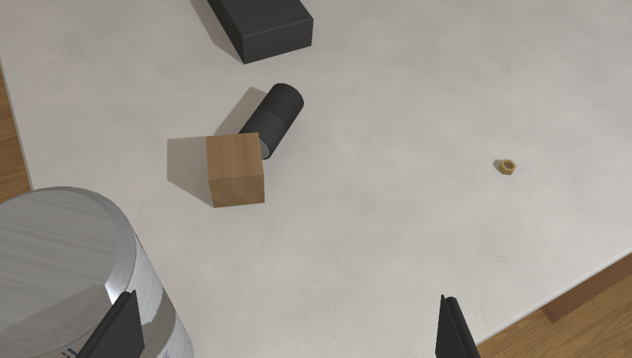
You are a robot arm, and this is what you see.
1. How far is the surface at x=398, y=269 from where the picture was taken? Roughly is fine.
0.29 m.
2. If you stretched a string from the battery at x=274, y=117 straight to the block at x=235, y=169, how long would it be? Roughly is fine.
Estimated: 0.05 m.
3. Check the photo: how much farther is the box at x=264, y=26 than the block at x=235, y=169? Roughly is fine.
Depth difference is 0.08 m.
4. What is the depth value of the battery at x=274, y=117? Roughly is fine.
The depth is 0.31 m.
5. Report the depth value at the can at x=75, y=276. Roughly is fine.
Roughly 0.13 m from the viewpoint.
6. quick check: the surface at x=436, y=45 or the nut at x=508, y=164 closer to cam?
That's the nut at x=508, y=164.
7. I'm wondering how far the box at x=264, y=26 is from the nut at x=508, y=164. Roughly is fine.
roughly 0.20 m
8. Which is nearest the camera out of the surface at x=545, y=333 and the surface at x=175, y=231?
The surface at x=175, y=231, by the look of it.
